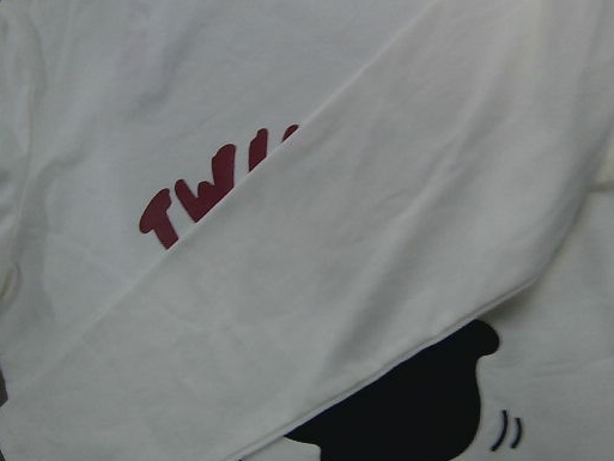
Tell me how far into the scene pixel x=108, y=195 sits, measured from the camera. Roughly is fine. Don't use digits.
Thirty-seven centimetres

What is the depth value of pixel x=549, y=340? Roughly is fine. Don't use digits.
Twenty-seven centimetres

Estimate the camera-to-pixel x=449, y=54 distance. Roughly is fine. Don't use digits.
Thirty centimetres

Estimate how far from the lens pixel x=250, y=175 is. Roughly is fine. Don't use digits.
Thirty-three centimetres

